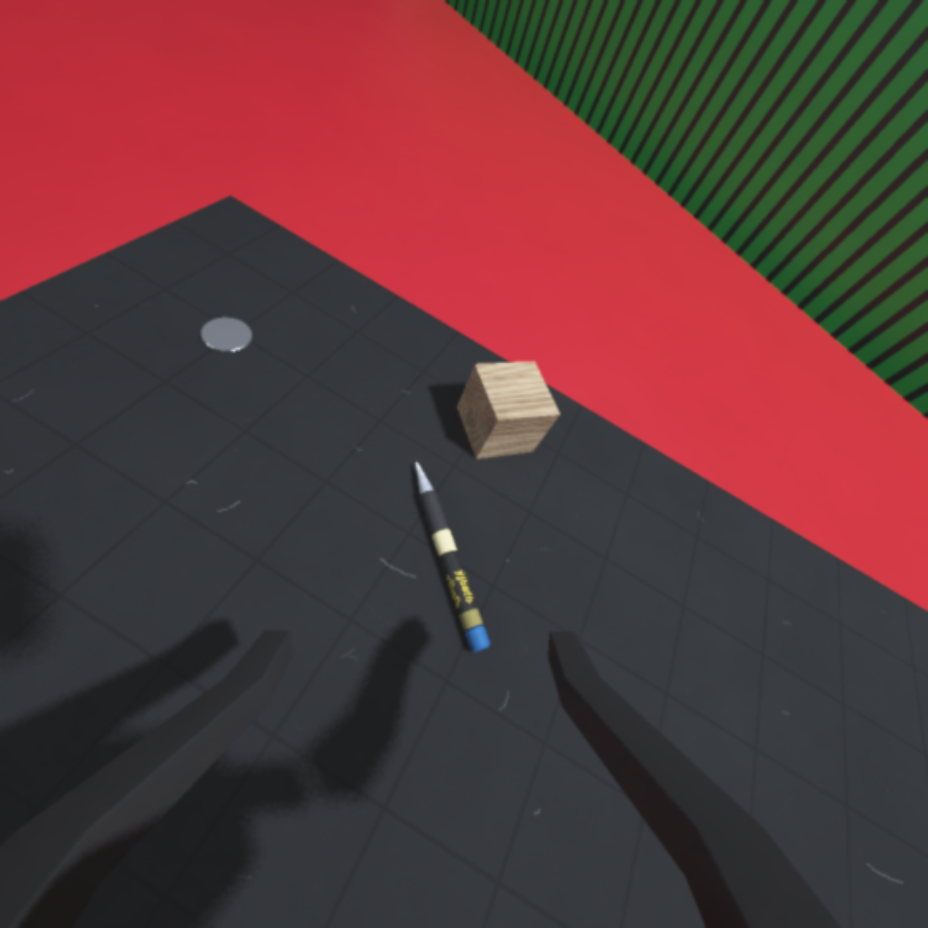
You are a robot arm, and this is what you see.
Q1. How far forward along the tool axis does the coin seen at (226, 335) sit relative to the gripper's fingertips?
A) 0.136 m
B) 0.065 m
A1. A)

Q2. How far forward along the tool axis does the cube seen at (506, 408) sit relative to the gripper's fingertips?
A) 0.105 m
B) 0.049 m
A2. A)

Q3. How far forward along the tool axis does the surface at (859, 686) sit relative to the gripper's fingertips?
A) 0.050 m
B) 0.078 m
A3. B)

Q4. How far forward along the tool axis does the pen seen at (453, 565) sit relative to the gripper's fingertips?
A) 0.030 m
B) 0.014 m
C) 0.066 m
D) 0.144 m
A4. C)

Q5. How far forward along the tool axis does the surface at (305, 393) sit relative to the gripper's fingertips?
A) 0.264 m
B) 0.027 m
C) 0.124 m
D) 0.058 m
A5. C)

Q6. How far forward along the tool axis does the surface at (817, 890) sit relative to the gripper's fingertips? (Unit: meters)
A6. 0.010 m.

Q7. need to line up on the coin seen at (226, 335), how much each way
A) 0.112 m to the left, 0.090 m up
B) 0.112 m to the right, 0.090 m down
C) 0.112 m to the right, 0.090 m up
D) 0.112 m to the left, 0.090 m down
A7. A)

